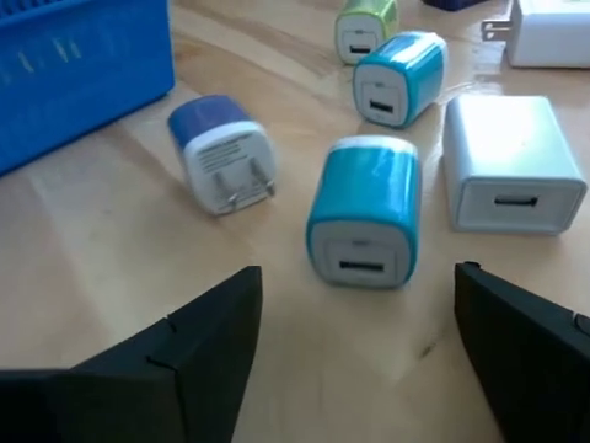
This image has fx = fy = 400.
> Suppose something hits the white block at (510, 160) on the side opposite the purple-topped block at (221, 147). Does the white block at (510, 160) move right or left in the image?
left
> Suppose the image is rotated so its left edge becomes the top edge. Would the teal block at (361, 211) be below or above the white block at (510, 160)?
above
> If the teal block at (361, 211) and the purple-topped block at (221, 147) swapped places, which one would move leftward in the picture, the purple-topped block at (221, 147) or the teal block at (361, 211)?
the teal block
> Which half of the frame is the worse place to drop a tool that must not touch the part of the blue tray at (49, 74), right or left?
left
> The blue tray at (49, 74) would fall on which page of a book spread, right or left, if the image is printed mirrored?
right
